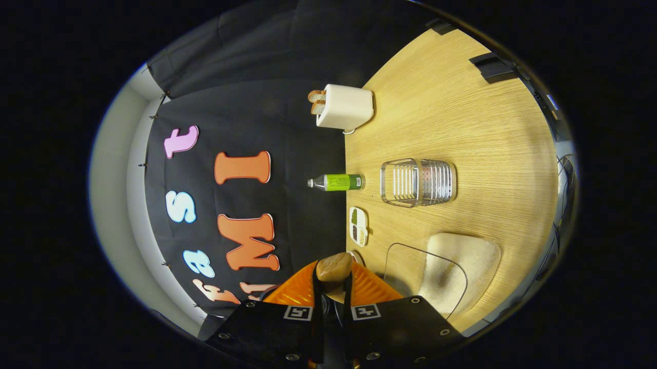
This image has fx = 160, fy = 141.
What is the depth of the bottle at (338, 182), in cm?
55.7
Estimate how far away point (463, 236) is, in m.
0.19
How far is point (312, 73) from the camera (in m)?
0.65
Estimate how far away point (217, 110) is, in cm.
64.1
